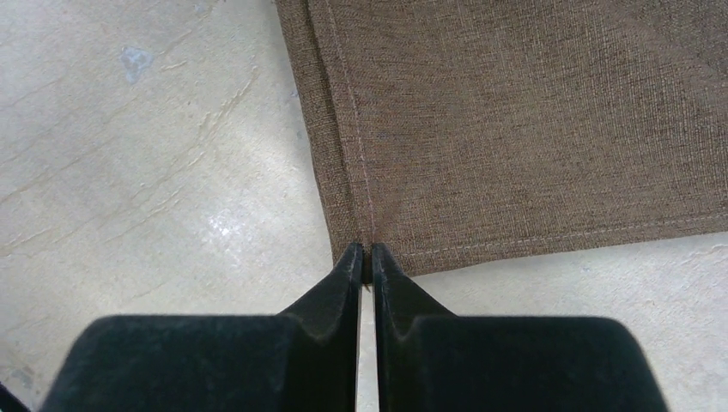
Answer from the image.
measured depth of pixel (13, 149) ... 0.190 m
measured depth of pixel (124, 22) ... 0.182 m
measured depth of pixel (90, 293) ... 0.193 m
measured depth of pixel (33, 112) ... 0.188 m
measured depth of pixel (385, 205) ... 0.174 m
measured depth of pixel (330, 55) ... 0.172 m
